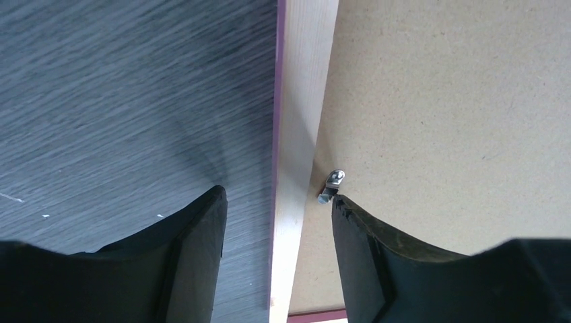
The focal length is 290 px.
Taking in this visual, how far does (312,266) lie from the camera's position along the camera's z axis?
22.5 centimetres

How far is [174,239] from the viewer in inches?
3.26

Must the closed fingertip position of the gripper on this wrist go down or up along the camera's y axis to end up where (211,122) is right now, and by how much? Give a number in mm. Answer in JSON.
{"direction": "up", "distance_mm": 35}

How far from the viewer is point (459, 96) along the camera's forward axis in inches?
5.15

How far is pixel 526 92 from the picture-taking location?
136 mm

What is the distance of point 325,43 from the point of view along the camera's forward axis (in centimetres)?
10.0

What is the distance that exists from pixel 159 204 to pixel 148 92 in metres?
0.07

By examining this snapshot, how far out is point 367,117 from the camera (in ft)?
0.43

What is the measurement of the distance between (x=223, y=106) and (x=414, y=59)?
0.260ft

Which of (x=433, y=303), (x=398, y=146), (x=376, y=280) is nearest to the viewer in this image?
(x=433, y=303)

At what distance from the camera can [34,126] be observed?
0.11 m

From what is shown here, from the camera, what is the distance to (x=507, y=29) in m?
0.11

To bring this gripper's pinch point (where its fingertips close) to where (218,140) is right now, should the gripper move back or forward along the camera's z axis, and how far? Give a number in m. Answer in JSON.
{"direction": "back", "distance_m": 0.018}

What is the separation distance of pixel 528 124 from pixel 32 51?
0.22 meters

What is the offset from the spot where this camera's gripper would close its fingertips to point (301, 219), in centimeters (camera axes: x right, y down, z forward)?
(1.3, 1.5, 1.8)

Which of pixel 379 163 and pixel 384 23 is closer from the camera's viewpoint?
pixel 384 23

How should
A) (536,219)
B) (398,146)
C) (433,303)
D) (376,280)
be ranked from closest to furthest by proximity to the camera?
(433,303)
(376,280)
(398,146)
(536,219)

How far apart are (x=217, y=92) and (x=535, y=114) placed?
15.8 cm

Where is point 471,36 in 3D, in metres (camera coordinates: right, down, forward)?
(0.072, -0.049, 0.112)

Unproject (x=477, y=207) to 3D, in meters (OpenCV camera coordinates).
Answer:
(0.132, 0.031, 0.198)

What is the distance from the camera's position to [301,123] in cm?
12.0

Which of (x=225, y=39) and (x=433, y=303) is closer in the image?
(x=433, y=303)

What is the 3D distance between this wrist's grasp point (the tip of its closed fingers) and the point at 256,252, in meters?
0.07

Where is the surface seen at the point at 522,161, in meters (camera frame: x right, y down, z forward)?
(0.140, 0.000, 0.170)

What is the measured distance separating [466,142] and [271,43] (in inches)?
4.61

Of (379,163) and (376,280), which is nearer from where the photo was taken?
(376,280)

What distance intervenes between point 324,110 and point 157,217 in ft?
0.36
